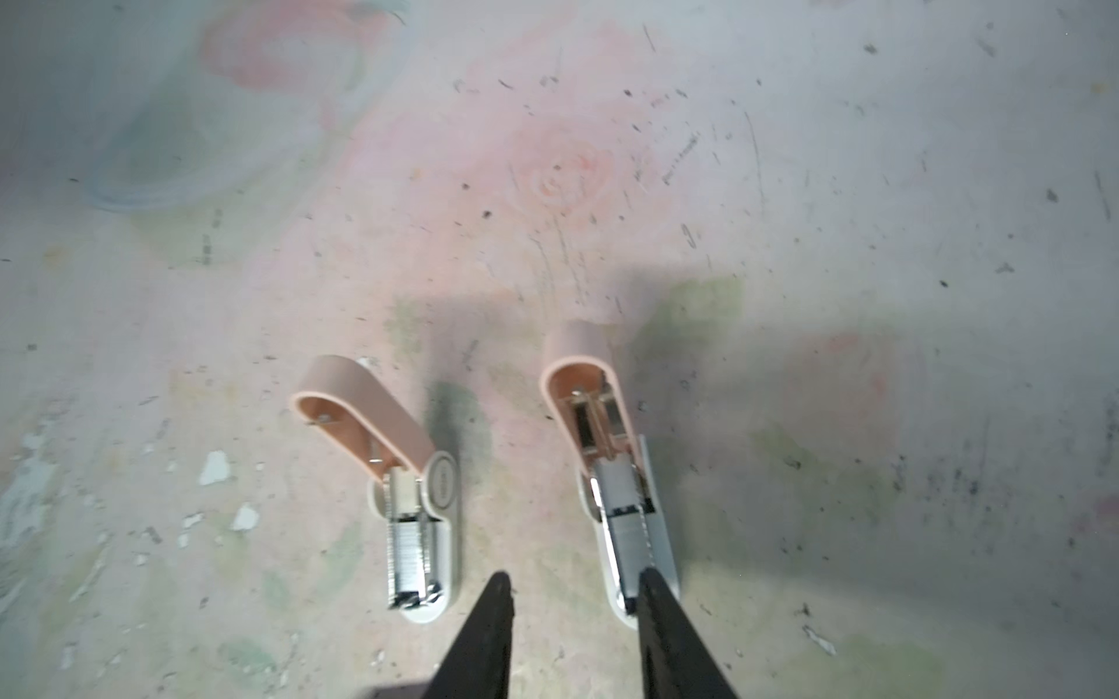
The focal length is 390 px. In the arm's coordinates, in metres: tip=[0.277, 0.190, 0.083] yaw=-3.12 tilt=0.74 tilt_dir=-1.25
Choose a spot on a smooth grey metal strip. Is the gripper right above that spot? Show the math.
Smooth grey metal strip: at (627, 536)
Going straight down, the gripper lands at: (603, 546)
Gap right in the image ≈ 0.009 m
Gap up in the image ≈ 0.003 m
Image right, in the arm's axes = (cos(yaw), sin(yaw)) = (cos(-3.12), sin(-3.12)) = (-1.000, -0.022)
Image up, in the arm's axes = (-sin(yaw), cos(yaw)) = (0.022, -1.000)
Move = gap right × image right + gap up × image up = 0.009 × (-1.000, -0.022) + 0.003 × (0.022, -1.000) = (-0.009, -0.003) m
New position = tip + move = (0.277, 0.190) + (-0.009, -0.003) = (0.268, 0.187) m
Distance to move = √((-0.009)² + (-0.003)²) = 0.009 m
Lined up (within 0.02 m)? 0.009 < 0.02, so yes
